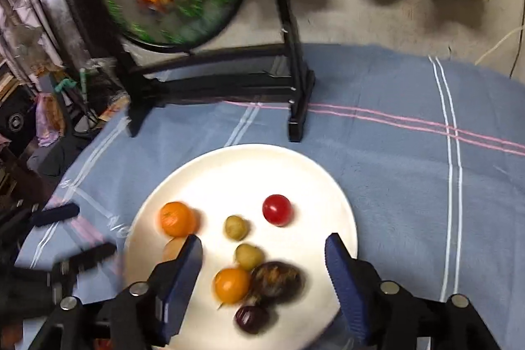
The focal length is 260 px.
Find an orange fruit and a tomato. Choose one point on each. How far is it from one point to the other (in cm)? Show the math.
Orange fruit: at (232, 285), depth ≈ 20.8 cm
Tomato: at (277, 209), depth ≈ 25.4 cm
Gap in the image plane ≈ 7.5 cm
Depth gap = 25.4 - 20.8 = 4.6 cm
Distance = √(gap in the image plane² + depth gap²) = √(7.5² + 4.6²) = 8.8 cm
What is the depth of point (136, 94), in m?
0.460
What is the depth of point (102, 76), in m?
1.276
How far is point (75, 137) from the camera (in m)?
1.571
